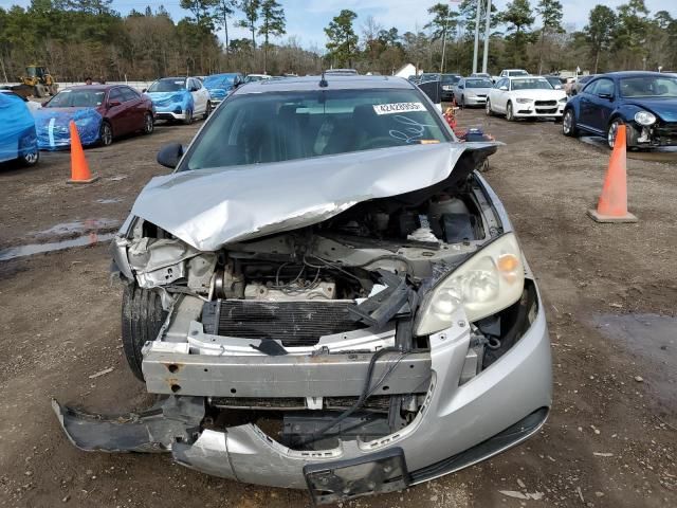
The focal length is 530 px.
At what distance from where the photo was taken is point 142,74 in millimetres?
52625

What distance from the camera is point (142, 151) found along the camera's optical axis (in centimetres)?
1238

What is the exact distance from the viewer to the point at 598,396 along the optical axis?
9.68ft

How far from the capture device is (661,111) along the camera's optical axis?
9.70 meters

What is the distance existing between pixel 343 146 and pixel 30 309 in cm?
292

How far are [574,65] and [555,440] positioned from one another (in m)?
64.7

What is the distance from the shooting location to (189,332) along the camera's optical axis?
6.82 ft

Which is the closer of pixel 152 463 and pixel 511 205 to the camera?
pixel 152 463

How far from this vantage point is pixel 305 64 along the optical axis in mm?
57375

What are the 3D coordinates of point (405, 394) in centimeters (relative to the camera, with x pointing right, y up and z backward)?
(25, -52, -196)

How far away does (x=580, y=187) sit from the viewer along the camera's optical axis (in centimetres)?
784

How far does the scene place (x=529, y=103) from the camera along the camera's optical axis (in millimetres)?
16188

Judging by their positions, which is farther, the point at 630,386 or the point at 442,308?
the point at 630,386

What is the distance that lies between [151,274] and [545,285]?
3291 millimetres

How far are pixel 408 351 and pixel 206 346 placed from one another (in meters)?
0.76

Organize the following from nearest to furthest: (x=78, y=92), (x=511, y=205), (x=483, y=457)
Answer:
(x=483, y=457) → (x=511, y=205) → (x=78, y=92)

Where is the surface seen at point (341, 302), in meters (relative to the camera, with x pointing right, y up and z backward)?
(0.01, -0.21, -2.28)

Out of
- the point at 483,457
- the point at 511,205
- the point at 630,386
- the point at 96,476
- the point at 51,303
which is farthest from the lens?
the point at 511,205

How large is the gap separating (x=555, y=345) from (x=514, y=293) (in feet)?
5.16

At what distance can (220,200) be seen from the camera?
234cm

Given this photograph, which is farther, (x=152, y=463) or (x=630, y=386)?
(x=630, y=386)

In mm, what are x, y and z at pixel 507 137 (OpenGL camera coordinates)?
(4297, 2977, -13469)

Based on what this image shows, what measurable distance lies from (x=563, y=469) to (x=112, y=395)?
2.43m
